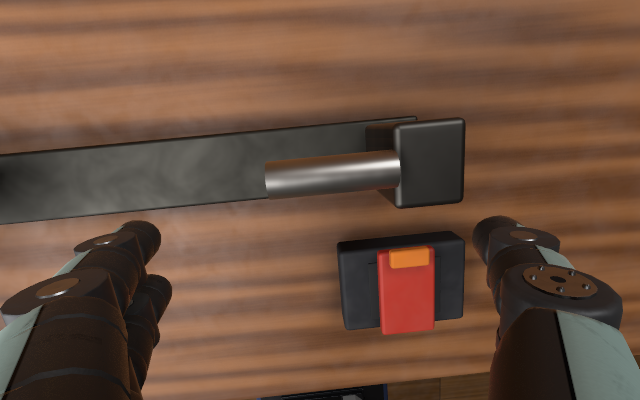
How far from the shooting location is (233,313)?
1.184 ft

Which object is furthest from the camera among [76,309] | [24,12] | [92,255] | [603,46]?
[603,46]

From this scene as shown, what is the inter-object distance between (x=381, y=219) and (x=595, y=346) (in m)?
0.279

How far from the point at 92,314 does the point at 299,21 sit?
30.1cm

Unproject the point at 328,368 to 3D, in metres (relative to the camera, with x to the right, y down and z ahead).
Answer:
(0.011, 0.225, 0.387)

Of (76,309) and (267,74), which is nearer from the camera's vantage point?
(76,309)

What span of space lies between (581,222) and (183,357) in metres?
0.525

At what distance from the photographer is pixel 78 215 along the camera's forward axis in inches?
11.56

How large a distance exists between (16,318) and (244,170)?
0.228 metres

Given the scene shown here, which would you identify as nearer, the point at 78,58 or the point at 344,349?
the point at 78,58

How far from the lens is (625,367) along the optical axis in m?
0.059

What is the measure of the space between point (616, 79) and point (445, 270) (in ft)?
0.912

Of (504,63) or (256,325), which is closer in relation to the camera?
(504,63)

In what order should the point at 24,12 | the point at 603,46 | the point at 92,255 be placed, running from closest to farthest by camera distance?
the point at 92,255
the point at 24,12
the point at 603,46

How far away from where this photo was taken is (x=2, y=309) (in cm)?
7.2

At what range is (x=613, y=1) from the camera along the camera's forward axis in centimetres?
29.6

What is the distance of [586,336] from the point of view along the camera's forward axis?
6.4 centimetres

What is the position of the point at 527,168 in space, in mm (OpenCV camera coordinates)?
(239, -36, 333)

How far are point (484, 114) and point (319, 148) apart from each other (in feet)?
0.616

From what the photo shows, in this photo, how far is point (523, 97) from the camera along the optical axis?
0.314 metres

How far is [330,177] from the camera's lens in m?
0.181

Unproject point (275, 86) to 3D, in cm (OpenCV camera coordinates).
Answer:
(-4.6, -11.8, 30.1)

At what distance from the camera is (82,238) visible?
330 millimetres
